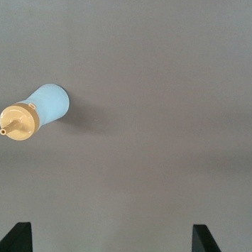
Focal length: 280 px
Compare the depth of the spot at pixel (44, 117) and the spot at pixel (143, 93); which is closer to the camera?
the spot at pixel (44, 117)

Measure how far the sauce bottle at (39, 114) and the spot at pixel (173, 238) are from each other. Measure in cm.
roughly 42.2 cm

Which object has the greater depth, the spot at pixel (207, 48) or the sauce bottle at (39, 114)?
the spot at pixel (207, 48)

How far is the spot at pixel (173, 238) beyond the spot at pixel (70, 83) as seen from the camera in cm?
roughly 8.8 cm

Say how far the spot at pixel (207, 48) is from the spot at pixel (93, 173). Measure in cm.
roughly 34.0 cm

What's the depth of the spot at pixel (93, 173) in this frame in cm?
roughly 59.4 cm

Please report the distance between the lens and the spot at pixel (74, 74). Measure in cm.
roughly 53.5 cm

